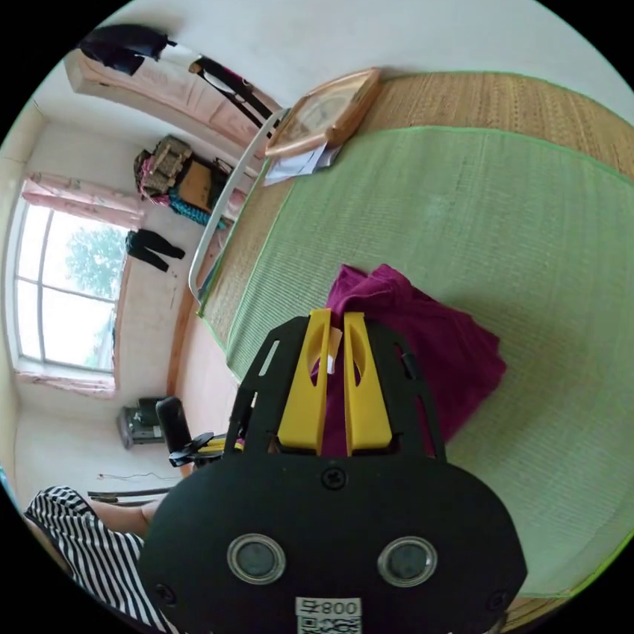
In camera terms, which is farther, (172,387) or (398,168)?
(172,387)

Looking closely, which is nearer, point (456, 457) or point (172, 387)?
point (456, 457)

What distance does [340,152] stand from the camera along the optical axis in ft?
1.80

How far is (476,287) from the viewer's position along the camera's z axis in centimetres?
28.1

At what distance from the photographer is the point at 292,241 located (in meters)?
0.62

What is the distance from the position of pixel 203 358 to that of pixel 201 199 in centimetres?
227.8

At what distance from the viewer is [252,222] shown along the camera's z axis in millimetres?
830

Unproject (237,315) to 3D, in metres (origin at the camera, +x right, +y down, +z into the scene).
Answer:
(-0.298, -0.006, 0.751)

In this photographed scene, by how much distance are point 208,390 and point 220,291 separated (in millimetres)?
2434

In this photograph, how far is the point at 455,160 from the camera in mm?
311

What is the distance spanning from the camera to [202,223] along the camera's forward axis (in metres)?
2.88

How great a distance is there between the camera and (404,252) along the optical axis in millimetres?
377

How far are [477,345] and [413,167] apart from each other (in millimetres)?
412

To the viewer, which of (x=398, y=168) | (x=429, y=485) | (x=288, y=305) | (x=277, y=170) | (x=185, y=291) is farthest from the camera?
(x=185, y=291)

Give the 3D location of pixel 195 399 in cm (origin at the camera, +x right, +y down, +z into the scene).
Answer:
(-208.5, 137.6, 307.4)

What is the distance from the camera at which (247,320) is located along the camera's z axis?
697 mm

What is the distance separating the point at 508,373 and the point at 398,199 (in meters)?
0.41

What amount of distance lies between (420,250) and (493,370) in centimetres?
25.0

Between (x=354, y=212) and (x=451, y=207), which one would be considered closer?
(x=451, y=207)

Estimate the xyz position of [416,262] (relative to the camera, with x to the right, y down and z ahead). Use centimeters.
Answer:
(18.6, -10.4, 35.9)

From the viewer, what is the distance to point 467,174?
294mm

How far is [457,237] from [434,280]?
0.10 m

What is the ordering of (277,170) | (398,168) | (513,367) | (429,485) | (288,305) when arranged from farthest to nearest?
1. (277,170)
2. (288,305)
3. (398,168)
4. (513,367)
5. (429,485)
